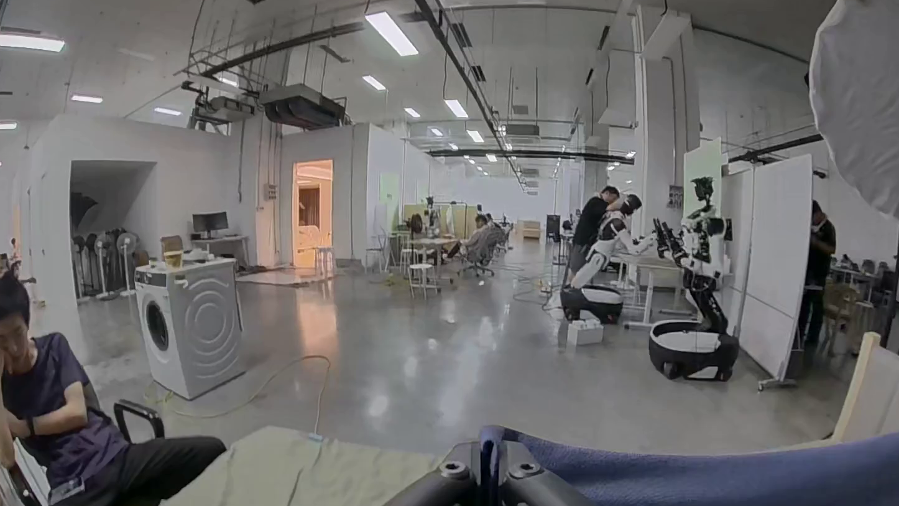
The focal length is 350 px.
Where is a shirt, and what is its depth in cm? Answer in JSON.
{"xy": [594, 211], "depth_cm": 388.0}
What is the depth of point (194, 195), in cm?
503.3
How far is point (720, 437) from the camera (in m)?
1.650
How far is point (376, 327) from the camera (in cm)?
355.1
